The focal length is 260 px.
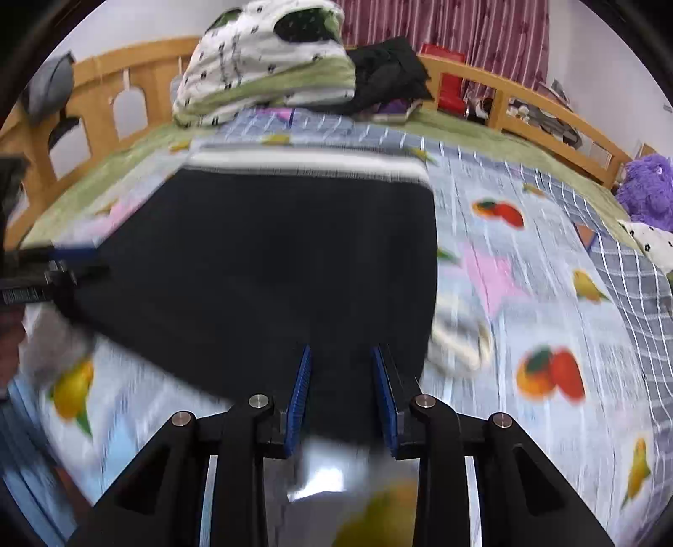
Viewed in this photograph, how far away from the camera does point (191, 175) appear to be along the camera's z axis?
0.258 m

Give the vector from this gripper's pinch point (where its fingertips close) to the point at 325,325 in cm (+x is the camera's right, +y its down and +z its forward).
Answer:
(-0.9, -1.6, 0.4)

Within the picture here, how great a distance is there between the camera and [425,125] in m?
0.648

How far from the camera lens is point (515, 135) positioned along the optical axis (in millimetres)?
735

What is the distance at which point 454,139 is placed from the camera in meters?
0.580

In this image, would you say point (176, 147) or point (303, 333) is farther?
point (176, 147)

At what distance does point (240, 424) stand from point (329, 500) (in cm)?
8.0

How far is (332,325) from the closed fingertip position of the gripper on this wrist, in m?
0.018

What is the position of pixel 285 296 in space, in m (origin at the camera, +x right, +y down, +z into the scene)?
(-0.032, 0.005, 0.146)

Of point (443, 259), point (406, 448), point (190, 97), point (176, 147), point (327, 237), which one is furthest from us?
point (190, 97)

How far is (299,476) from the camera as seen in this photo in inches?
4.19

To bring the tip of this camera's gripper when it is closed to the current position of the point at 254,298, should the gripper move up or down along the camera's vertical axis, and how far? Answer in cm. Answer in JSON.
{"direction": "up", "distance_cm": 3.0}

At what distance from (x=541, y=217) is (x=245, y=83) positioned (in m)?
0.771

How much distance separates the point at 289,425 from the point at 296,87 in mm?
706

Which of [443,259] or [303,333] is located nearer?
[303,333]

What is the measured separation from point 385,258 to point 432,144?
18.47 inches

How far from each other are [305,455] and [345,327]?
0.241ft

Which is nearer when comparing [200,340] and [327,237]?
[200,340]

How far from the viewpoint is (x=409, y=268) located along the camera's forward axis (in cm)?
15.0

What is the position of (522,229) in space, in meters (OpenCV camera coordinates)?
(0.244, -0.078, 0.283)

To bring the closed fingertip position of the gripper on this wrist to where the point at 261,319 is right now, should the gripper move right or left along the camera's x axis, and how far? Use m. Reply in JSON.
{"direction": "left", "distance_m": 0.046}

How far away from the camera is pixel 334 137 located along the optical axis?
46.7cm

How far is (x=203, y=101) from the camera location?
565mm

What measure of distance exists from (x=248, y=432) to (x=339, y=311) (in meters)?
0.085

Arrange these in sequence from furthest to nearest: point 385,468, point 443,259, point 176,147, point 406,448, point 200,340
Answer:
point 176,147
point 443,259
point 200,340
point 385,468
point 406,448

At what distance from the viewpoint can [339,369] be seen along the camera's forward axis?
4.70 inches

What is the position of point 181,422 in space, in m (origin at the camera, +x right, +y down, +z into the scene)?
(-0.050, 0.042, 0.061)
